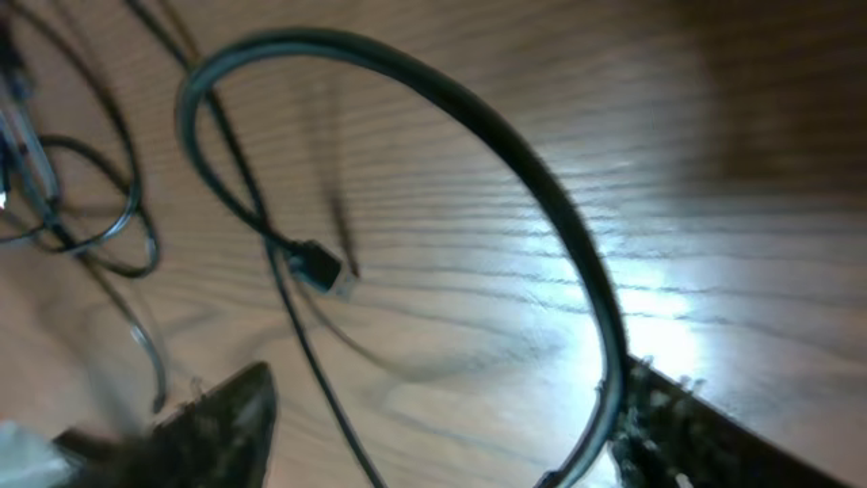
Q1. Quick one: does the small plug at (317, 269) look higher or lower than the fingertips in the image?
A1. higher

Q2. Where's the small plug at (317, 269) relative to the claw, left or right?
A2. left

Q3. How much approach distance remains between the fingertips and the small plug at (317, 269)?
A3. 0.085 m

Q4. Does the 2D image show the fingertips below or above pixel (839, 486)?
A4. above

